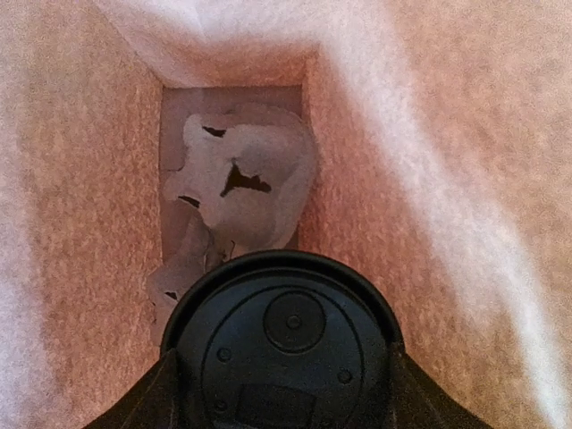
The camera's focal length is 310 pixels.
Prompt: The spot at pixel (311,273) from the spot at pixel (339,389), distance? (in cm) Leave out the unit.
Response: 3.7

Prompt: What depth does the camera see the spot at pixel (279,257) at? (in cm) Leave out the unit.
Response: 9.8

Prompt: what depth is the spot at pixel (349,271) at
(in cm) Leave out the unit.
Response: 9.6

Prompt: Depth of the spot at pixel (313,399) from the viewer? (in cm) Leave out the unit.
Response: 7.9

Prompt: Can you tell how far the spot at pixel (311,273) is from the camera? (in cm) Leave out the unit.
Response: 9.5

